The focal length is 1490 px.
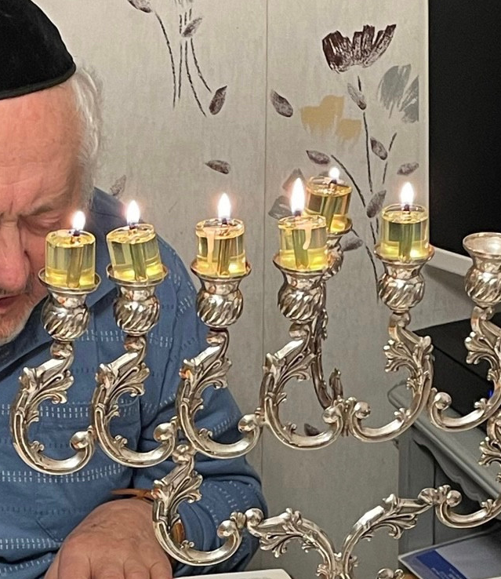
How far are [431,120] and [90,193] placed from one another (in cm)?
74

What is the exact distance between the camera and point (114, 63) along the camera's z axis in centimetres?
207

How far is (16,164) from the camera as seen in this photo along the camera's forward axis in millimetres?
1445

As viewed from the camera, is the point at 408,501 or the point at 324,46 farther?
the point at 324,46

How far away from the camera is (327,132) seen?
2.21 m

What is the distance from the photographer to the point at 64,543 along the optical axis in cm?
152

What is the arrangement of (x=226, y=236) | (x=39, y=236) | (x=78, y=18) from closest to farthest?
(x=226, y=236), (x=39, y=236), (x=78, y=18)

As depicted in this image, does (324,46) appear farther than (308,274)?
Yes

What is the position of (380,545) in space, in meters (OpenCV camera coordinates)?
(0.21, 0.42, 2.46)

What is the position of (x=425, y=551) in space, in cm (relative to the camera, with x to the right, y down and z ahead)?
(25, 37, 213)

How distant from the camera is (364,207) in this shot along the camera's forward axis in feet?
7.47

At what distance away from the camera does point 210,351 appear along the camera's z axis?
0.95m

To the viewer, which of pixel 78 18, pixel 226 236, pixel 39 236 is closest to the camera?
pixel 226 236

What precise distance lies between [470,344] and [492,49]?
44.7 inches

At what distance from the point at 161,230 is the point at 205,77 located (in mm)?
233

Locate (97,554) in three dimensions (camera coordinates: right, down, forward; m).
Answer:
(-0.15, 0.26, 1.46)

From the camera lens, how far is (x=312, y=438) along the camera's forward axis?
3.13ft

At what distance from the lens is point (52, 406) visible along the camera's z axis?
1.68 meters

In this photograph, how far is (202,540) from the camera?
1674 millimetres

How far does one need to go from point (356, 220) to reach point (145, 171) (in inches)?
13.9

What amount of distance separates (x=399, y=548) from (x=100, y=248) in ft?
2.96

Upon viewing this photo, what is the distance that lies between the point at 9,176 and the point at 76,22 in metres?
0.65

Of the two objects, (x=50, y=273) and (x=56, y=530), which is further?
(x=56, y=530)
